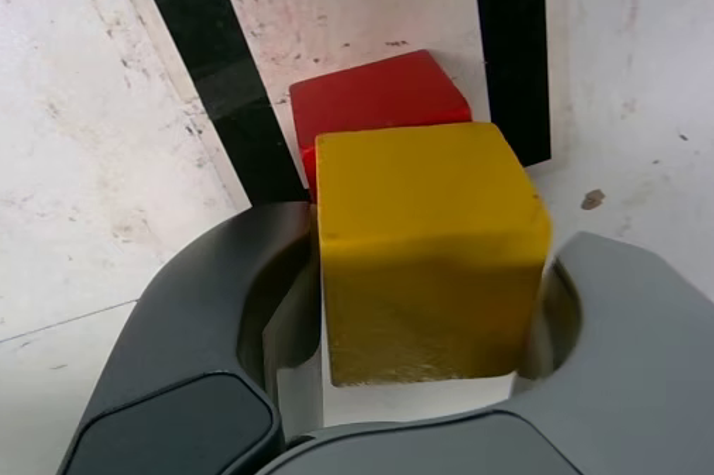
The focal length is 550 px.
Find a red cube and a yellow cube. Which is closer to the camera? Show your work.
Red cube: pixel (374, 96), depth ≈ 13.9 cm
Yellow cube: pixel (418, 207), depth ≈ 9.4 cm
Compare the depths: 9.4 < 13.9
Closer: yellow cube
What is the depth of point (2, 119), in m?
0.155
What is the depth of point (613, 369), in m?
0.068
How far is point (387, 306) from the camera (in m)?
0.098
